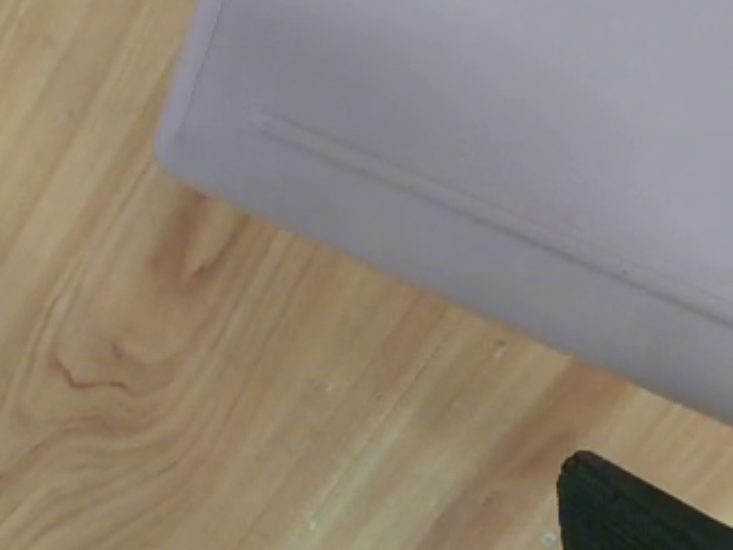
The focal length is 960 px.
Question: Please tell me the depth of the spot at pixel (x=601, y=246) as seen from the camera.
Answer: The camera is 12.9 centimeters from the spot at pixel (x=601, y=246).

Question: What's the camera depth reading for the spot at pixel (x=705, y=387)?
Answer: I'd estimate 12.8 centimeters.

Question: the spot at pixel (x=202, y=155) further than 6 centimeters from cam
Answer: yes

